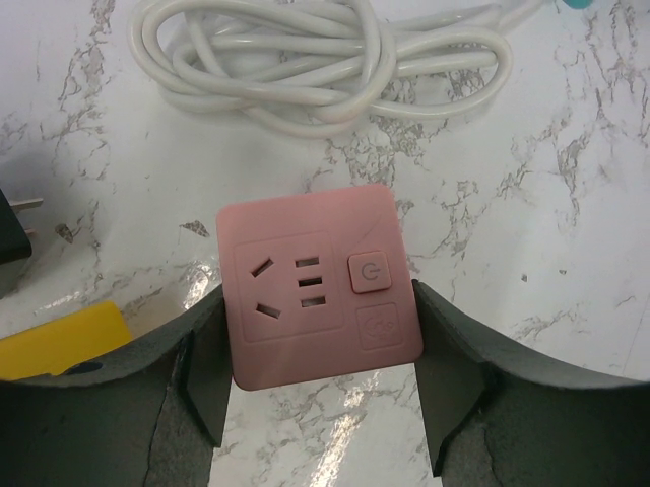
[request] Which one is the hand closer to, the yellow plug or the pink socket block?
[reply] The pink socket block.
